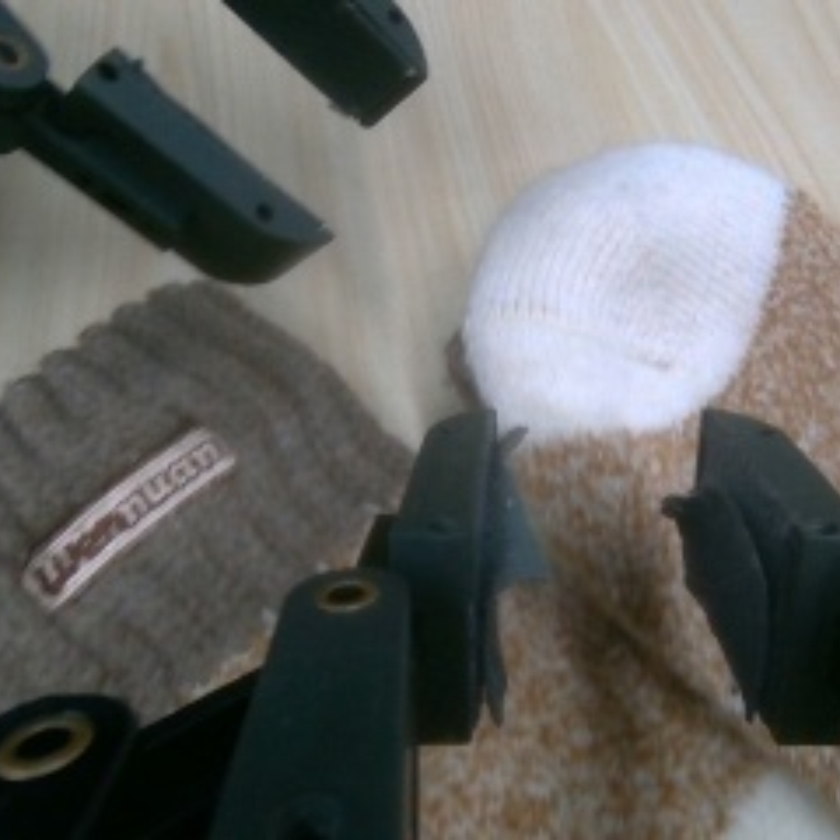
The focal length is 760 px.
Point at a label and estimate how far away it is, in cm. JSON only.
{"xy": [117, 509], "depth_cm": 13.9}
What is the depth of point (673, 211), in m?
0.14
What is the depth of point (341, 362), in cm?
16.9
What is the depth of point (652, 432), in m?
0.14
